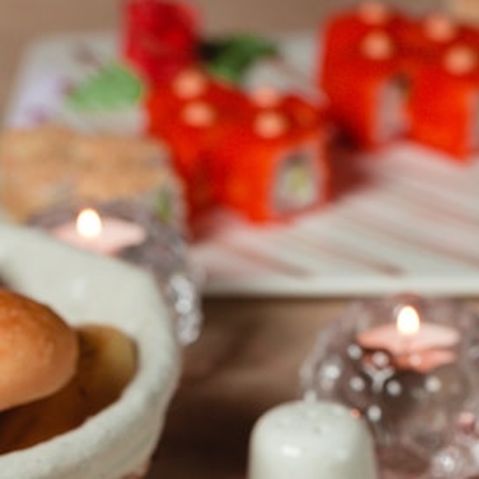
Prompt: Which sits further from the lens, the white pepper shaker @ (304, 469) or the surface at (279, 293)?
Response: That's the surface at (279, 293).

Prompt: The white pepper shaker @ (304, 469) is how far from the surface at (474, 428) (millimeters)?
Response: I get 112 mm.

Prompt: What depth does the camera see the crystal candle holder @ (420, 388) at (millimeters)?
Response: It's about 958 mm away.

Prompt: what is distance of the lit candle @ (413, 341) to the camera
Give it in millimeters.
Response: The lit candle @ (413, 341) sits about 970 mm away.

